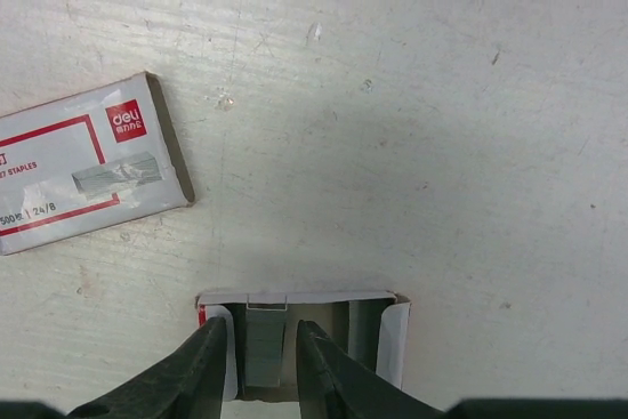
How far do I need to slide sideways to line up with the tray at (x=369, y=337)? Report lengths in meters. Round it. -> Right 0.04 meters.
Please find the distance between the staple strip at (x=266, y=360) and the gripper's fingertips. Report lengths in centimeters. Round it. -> 1 centimeter.
